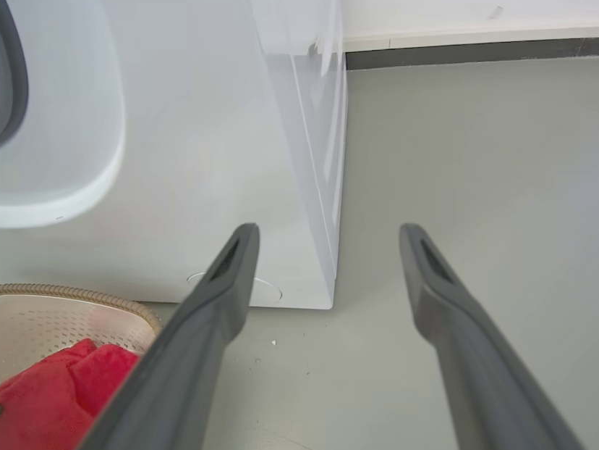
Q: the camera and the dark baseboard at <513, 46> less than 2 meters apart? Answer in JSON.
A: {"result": true}
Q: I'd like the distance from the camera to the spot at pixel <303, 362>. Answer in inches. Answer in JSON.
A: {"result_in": 18.8}
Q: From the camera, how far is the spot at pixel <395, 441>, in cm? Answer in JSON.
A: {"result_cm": 40.9}
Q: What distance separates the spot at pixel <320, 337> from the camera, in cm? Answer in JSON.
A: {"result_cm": 49.3}
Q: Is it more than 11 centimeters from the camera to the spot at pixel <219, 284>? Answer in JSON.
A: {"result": false}
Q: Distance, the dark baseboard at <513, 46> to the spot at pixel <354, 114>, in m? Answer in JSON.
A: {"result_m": 0.378}
